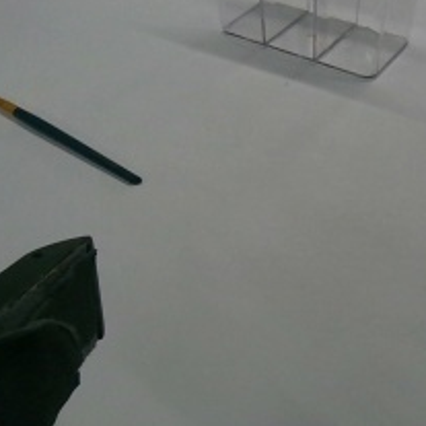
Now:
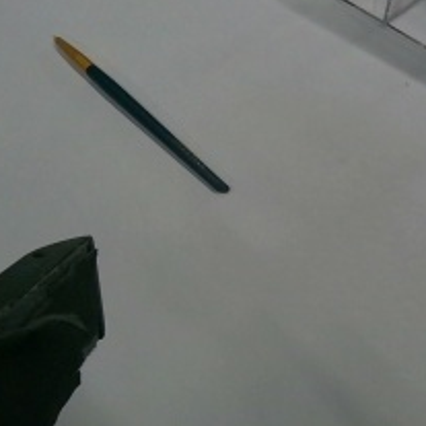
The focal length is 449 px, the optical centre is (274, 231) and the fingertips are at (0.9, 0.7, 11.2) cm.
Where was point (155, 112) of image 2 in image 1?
[76, 135]
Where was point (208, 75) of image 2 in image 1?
[120, 102]
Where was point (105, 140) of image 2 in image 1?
[33, 163]
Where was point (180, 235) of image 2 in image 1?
[100, 222]
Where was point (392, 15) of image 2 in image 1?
[270, 38]
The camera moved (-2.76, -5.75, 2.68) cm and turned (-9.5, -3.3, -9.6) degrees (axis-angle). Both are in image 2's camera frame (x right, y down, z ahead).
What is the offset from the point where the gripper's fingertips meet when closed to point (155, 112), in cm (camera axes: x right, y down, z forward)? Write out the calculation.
Same point in image 1: (76, 135)
Lens distortion: small
Corrected for the turn = (76, 135) rotated by (9.5, 3.3, 9.6) degrees = (121, 26)
Shift in y = 26 − 112 = -86 px
Pixels from centre = 26 − 231 = -205 px
Depth = (focal length × move down − pixels from centre × move ahead) ÷ shift = (449 × (-5.75) − (-205) × 2.68) ÷ (-86) = (-2581.75 − (-549.4)) ÷ (-86) = -2032.35 ÷ (-86) = 23.6 cm
Right of the camera = (x − centre x) × depth ÷ focal length = (155 − 274) × 23.6 ÷ 449 = -6.3 cm
Down from the camera = (y − centre y) × depth ÷ focal length = (112 − 231) × 23.6 ÷ 449 = -6.3 cm
Offset = (right, down, depth) − fingertips = (-6.3, -6.3, 23.6) − (0.9, 0.7, 11.2) = (-7.2, -7.0, 12.4) cm
Would the fingertips close on that exact spot? no
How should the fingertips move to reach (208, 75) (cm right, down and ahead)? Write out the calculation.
Same point in image 1: (120, 102)
Lens distortion: small
Corrected for the turn = (120, 102) rotated by (9.5, 3.3, 9.6) degrees = (170, -4)
Shift in y = -4 − 75 = -79 px
Pixels from centre = -4 − 231 = -235 px
Depth = (focal length × move down − pixels from centre × move ahead) ÷ shift = (449 × (-5.75) − (-235) × 2.68) ÷ (-79) = (-2581.75 − (-629.8)) ÷ (-79) = -1951.95 ÷ (-79) = 24.7 cm
Right of the camera = (x − centre x) × depth ÷ focal length = (208 − 274) × 24.7 ÷ 449 = -3.6 cm
Down from the camera = (y − centre y) × depth ÷ focal length = (75 − 231) × 24.7 ÷ 449 = -8.6 cm
Offset = (right, down, depth) − fingertips = (-3.6, -8.6, 24.7) − (0.9, 0.7, 11.2) = (-4.5, -9.3, 13.5) cm
Would the fingertips close on that exact spot? no
